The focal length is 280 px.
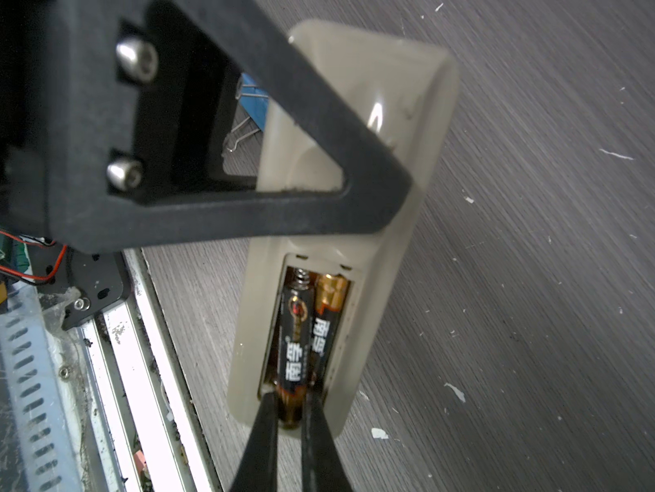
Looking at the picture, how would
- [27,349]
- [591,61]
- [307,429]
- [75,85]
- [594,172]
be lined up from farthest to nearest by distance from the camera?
1. [591,61]
2. [594,172]
3. [27,349]
4. [307,429]
5. [75,85]

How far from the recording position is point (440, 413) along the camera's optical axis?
0.666 ft

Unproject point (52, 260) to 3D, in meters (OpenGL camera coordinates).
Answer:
(-0.229, -0.011, -0.200)

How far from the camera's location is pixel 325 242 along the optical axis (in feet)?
0.263

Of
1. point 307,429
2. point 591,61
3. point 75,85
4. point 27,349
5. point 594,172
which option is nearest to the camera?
point 75,85

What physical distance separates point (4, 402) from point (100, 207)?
272 millimetres

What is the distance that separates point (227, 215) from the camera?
0.064 m

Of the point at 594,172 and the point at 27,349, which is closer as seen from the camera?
the point at 27,349

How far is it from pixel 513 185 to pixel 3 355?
0.432 metres

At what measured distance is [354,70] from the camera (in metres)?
0.069

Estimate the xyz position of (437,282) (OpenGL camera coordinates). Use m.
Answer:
(0.081, -0.026, -0.222)

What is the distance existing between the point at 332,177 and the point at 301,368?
0.057 metres

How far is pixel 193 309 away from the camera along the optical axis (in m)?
0.210

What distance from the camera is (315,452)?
0.066 meters

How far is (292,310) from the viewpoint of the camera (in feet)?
0.275

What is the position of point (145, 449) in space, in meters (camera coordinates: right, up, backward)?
(-0.135, -0.142, -0.186)

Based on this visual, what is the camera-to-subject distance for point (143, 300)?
209mm

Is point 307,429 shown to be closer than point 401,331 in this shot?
Yes

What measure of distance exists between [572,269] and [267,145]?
25.1 centimetres

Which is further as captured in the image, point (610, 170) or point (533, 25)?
point (533, 25)

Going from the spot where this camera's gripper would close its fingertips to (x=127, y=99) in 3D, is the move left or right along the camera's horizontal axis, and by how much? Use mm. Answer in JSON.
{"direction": "left", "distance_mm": 25}

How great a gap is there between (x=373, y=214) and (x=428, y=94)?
0.030 m

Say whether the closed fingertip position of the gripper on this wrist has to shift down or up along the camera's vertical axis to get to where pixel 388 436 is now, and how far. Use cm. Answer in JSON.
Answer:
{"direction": "down", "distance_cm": 7.3}

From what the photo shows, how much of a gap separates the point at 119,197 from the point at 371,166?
0.188 ft

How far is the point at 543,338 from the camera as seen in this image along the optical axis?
21.7 cm

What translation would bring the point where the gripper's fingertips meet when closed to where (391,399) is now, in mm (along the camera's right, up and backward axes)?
(58, -51, -110)

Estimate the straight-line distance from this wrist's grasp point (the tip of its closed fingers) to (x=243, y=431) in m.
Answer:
0.134
